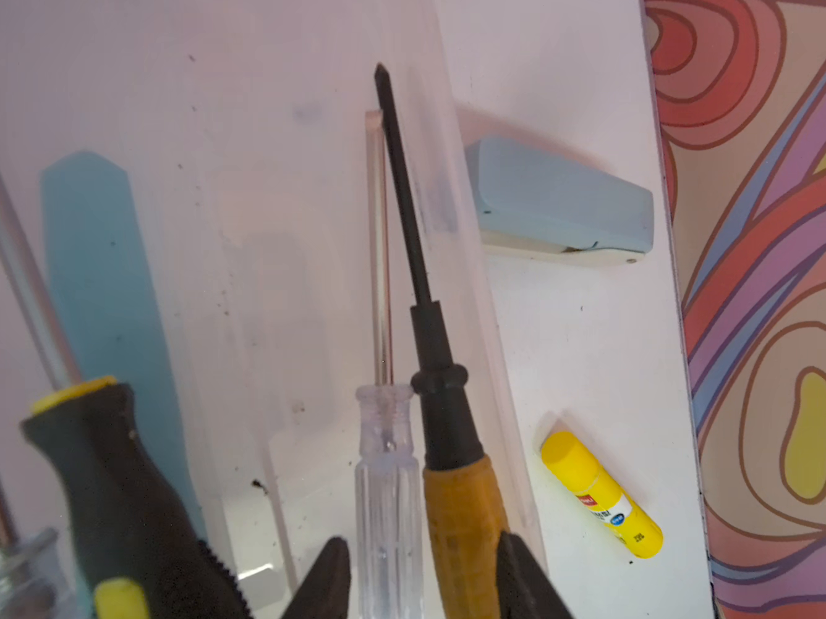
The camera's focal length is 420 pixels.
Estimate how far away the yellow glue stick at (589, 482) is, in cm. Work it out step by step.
Actual size ≈ 10.2 cm
Endpoints: (548, 437), (655, 554)
Size in pixels = √((655 − 548)² + (554 − 437)²) = 159 px
Distance = focal length × actual size ÷ size in pixels = 420 × 10.2 ÷ 159 = 26.9 cm
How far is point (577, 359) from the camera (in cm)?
28.3
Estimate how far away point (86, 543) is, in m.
0.08
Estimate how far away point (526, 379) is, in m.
0.27
